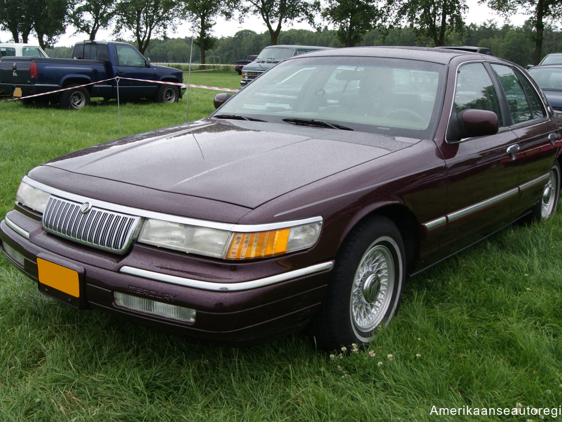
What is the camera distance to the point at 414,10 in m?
36.8

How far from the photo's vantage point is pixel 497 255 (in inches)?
152

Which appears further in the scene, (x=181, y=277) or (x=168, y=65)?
(x=168, y=65)

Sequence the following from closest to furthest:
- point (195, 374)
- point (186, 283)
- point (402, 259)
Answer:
1. point (186, 283)
2. point (195, 374)
3. point (402, 259)

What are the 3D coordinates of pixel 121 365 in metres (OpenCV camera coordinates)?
(-0.71, 0.68, 2.42)

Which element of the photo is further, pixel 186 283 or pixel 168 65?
pixel 168 65

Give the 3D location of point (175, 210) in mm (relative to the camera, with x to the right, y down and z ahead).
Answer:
(-415, -1, 2144)

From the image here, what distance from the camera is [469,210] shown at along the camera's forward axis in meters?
3.26

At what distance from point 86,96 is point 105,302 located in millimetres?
11407

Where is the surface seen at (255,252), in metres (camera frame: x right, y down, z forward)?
(-0.10, 0.16, 2.07)

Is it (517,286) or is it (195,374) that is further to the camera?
(517,286)

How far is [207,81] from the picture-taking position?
26159mm

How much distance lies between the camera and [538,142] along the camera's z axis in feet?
13.4

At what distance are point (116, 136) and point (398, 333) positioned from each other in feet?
21.7

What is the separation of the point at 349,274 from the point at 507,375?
2.69 ft

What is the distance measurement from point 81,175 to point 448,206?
1.95 metres

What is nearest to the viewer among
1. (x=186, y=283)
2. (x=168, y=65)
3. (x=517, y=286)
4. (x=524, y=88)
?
(x=186, y=283)

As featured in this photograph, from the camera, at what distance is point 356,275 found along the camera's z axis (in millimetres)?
2527

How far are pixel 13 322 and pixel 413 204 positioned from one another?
2128mm

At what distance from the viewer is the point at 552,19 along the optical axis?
30.4m

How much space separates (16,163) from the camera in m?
6.09

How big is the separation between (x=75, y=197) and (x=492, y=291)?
7.81 ft

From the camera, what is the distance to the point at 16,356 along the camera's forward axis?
250 cm
